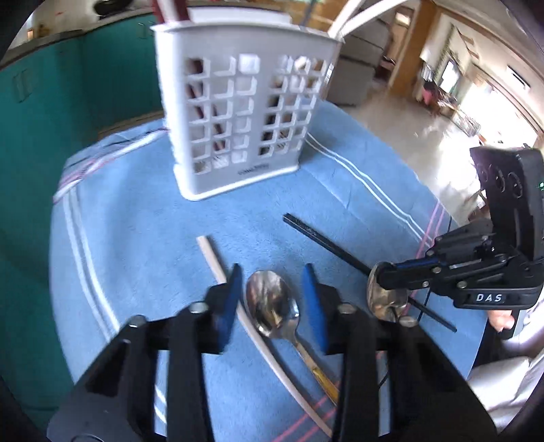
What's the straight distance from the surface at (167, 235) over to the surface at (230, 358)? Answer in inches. Looks like 4.6 inches.
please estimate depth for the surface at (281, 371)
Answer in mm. 118 millimeters from the camera.
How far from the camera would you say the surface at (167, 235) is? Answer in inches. That's 6.6 inches.
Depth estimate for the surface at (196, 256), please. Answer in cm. It's 16.3 centimeters away.
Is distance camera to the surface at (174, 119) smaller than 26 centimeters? yes
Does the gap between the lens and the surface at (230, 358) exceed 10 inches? no
